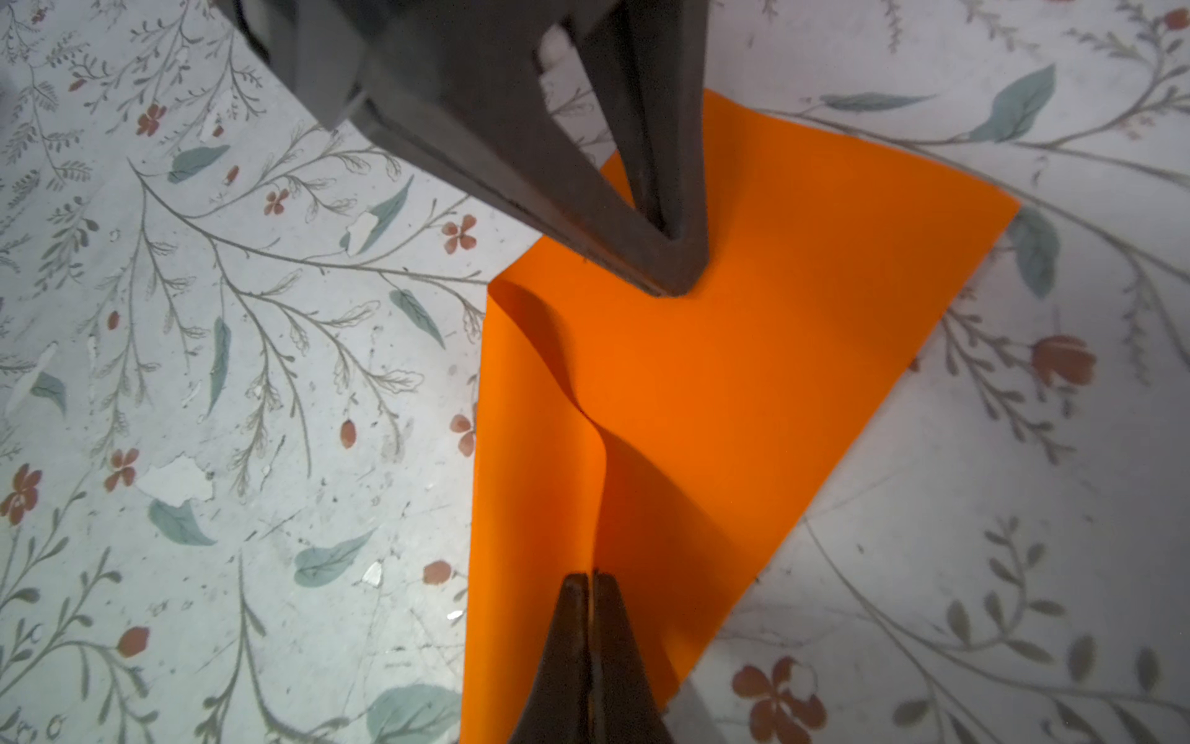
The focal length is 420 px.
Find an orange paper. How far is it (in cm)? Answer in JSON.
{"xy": [671, 420], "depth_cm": 10.6}
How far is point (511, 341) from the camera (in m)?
0.12
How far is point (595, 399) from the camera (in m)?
0.11
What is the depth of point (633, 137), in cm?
9.8
